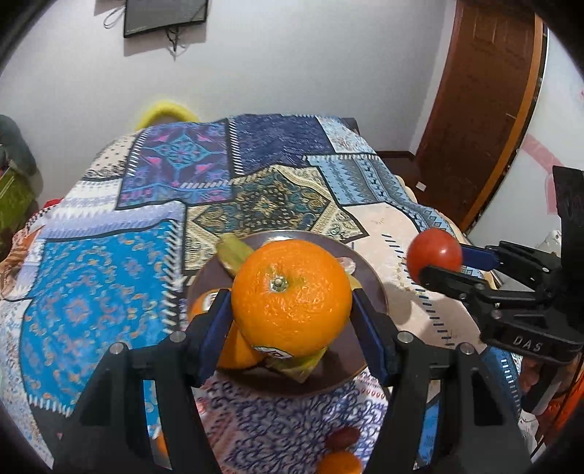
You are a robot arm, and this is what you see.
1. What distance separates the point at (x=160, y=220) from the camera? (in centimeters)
Approximately 26.7cm.
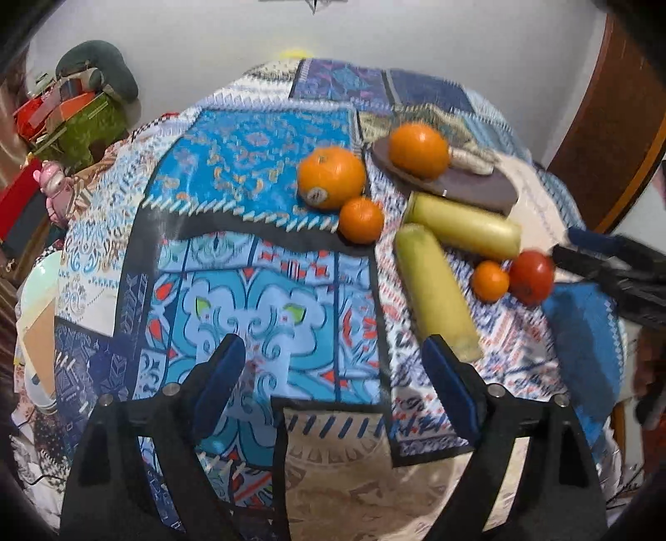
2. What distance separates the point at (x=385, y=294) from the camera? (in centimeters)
Approximately 18.5cm.
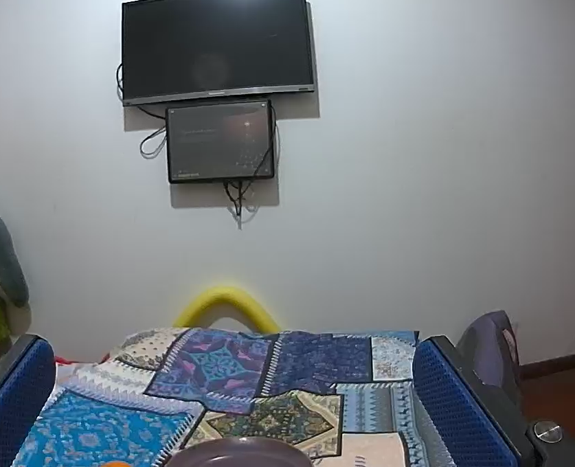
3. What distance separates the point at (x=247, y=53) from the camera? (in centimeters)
Approximately 145.6cm.
